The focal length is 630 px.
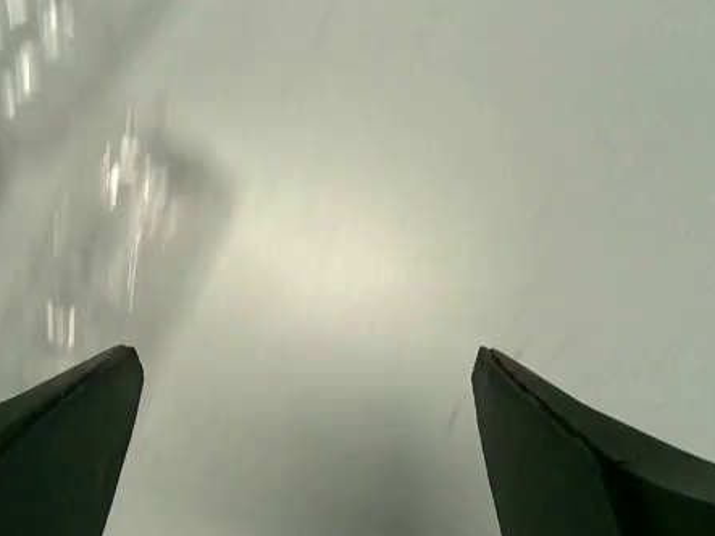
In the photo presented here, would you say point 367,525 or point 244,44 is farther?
point 244,44

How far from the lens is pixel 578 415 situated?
0.337 ft

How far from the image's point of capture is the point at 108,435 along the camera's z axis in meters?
0.13

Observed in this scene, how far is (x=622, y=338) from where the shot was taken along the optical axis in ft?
1.09

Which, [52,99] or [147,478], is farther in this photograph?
[52,99]

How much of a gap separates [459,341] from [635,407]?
96mm

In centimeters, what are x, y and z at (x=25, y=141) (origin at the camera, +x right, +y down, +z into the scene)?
(-18.9, -7.2, 35.2)

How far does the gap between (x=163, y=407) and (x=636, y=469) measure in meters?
0.29

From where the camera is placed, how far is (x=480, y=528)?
32.2 centimetres

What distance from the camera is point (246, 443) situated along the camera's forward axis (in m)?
0.33

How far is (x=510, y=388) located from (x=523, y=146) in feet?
0.81

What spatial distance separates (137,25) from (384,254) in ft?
0.63

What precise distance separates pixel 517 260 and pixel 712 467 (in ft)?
0.85

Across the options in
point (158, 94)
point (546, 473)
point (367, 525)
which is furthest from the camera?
point (158, 94)

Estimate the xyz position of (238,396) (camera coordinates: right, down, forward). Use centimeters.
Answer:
(-6.4, 6.9, 33.3)

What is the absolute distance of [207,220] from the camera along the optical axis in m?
0.34

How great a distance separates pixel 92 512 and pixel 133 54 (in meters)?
0.30

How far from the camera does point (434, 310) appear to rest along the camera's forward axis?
0.34 m

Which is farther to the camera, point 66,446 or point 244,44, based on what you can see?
point 244,44

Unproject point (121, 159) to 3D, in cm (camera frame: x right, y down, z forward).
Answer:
(-13.2, -6.1, 35.0)

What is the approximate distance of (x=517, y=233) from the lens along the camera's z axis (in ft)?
1.11

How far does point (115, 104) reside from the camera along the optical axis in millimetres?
353

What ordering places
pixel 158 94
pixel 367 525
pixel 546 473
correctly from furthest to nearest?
1. pixel 158 94
2. pixel 367 525
3. pixel 546 473
